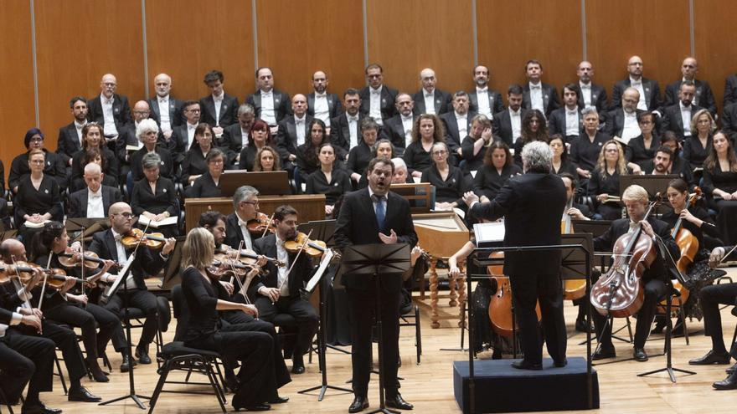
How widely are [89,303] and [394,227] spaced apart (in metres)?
2.86

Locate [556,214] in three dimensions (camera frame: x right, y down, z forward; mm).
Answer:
(959, 38, 10180)

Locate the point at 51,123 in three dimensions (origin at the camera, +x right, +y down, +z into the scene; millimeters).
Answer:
(-3629, -959, 22844)

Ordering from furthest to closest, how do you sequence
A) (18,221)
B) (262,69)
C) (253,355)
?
1. (262,69)
2. (18,221)
3. (253,355)

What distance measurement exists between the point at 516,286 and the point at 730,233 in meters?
8.77

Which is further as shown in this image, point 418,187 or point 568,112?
point 568,112

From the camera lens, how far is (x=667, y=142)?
19.5 meters

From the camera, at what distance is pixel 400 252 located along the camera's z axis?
32.6 ft

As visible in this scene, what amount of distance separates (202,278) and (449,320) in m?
4.90

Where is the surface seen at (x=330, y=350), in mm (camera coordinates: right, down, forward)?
(-264, 991, 13812)

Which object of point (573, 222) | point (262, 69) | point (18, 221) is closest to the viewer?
point (573, 222)

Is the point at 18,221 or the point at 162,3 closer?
the point at 18,221

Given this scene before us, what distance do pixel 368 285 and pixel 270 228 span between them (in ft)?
11.0

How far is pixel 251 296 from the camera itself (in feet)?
40.9

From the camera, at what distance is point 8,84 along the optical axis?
2270 cm

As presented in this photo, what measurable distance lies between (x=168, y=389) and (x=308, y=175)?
757cm

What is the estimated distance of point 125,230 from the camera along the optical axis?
1310cm

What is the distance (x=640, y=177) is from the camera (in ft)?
55.3

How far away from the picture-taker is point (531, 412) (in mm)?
10047

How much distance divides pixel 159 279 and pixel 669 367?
23.3ft

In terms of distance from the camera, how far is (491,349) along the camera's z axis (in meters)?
13.1

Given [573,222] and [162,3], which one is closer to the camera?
[573,222]

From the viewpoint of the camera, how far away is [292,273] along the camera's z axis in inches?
488
